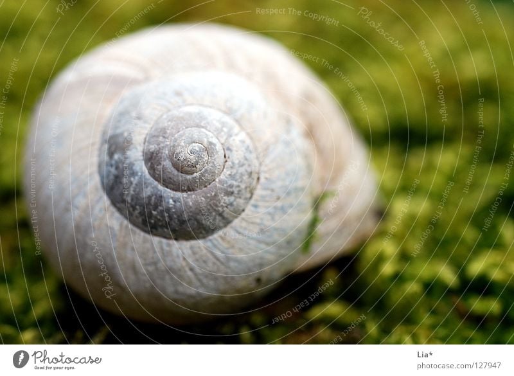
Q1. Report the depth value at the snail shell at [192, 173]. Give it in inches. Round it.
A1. About 3 in from the camera.

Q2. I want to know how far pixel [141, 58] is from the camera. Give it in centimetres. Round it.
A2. Pixel [141, 58] sits about 9 cm away.

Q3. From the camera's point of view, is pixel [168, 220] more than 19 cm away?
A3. no

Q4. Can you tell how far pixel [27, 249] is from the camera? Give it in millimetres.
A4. Its depth is about 103 mm.

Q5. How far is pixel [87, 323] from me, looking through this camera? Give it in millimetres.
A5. Roughly 91 mm.

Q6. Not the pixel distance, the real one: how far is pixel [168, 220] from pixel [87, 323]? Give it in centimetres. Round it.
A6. It's about 2 cm.

